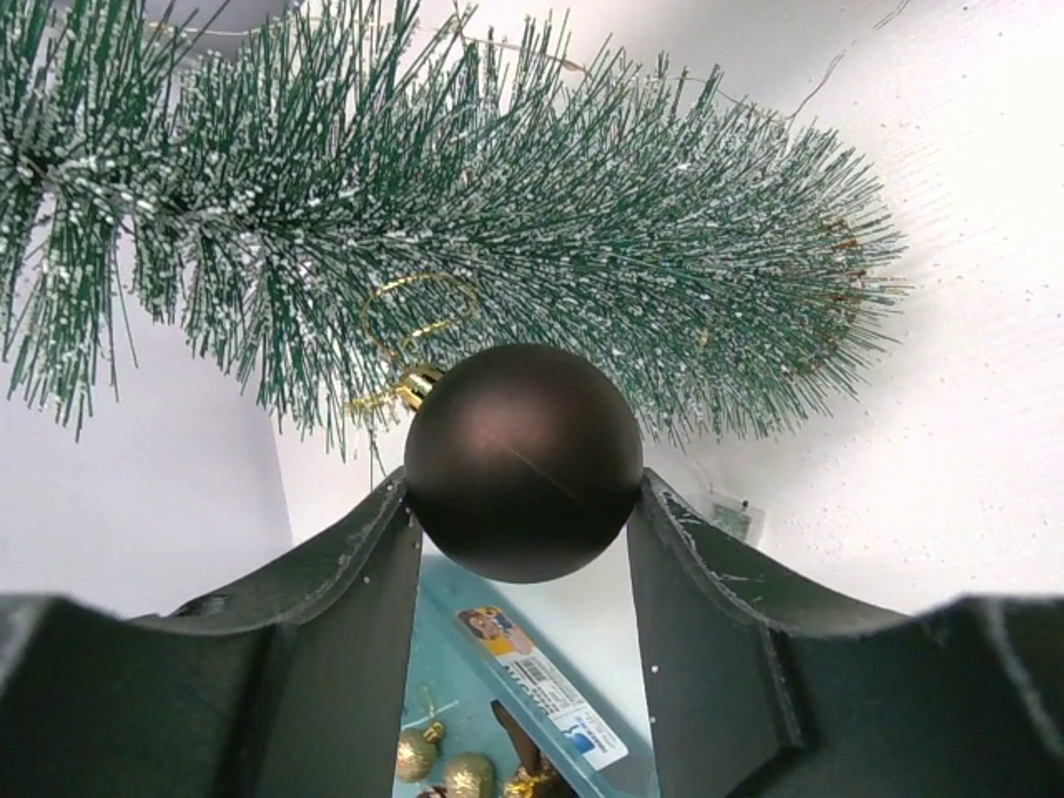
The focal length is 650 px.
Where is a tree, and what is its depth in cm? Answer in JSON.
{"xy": [349, 203], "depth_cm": 14.6}
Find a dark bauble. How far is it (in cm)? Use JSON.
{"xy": [522, 441], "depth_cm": 12.0}
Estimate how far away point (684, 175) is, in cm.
19.2
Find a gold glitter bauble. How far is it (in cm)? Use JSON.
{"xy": [467, 773], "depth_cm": 44.8}
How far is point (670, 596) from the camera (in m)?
0.098
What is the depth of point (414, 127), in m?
0.149
